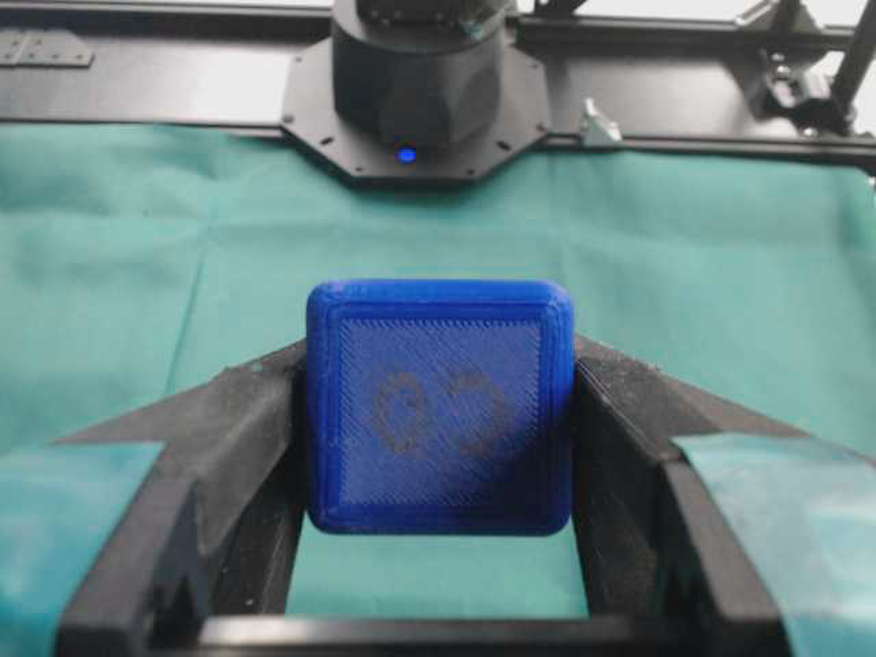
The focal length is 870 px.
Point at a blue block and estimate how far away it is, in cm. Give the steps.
Location: (440, 379)
Opposite edges: (308, 406), (565, 408)
Apparent span = sqrt((565 - 308)^2 + (408 - 406)^2) = 257 px
True span ≈ 4.1 cm
Depth = focal length * true span / apparent span = 870 * 4.1 / 257 = 13.9 cm
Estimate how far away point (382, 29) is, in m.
0.578
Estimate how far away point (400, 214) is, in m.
0.596
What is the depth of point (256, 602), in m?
0.127
